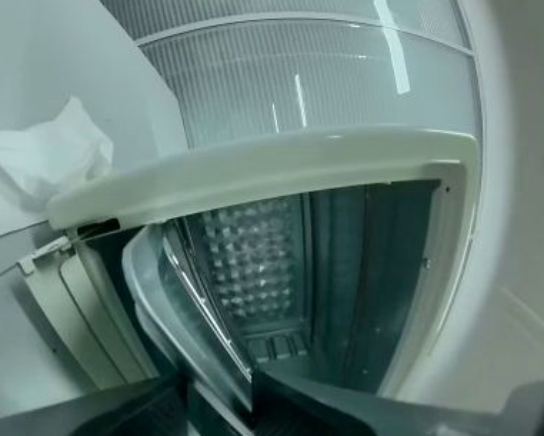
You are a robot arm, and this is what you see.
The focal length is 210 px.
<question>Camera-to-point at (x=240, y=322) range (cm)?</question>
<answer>39.4</answer>
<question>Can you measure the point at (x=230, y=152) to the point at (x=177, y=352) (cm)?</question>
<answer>8.5</answer>
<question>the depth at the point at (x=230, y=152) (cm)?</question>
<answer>8.8</answer>
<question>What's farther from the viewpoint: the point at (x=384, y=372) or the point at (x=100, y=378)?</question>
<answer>point at (x=384, y=372)</answer>
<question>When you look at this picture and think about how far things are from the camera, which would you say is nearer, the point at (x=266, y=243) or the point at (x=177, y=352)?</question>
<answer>point at (x=177, y=352)</answer>
